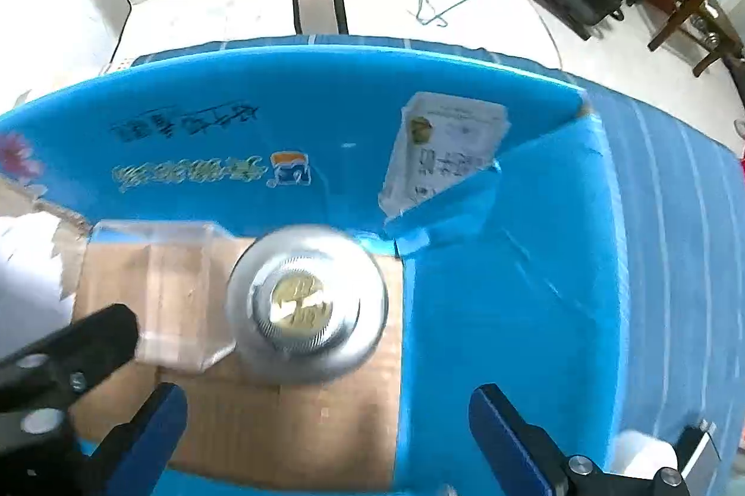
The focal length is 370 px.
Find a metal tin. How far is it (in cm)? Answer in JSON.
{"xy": [307, 297], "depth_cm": 14.3}
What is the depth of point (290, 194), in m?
0.168
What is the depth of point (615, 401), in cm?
8.2
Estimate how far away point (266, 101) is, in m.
0.118
